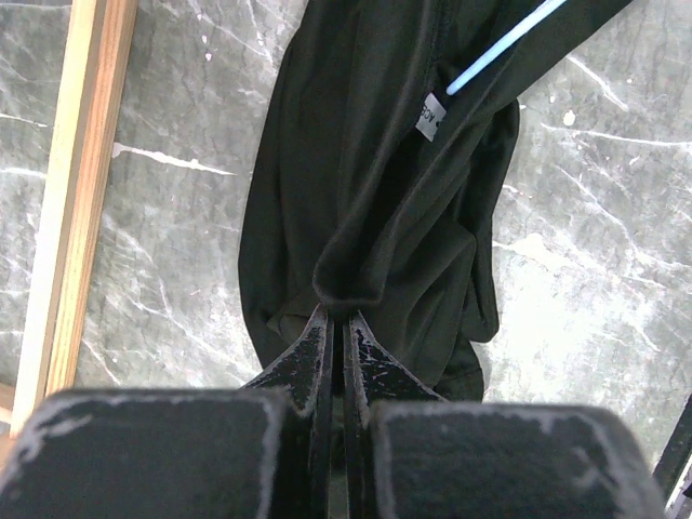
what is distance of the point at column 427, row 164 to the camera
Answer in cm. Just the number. 19.6
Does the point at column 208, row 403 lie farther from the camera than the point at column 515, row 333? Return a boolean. False
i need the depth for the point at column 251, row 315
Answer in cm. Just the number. 28.5
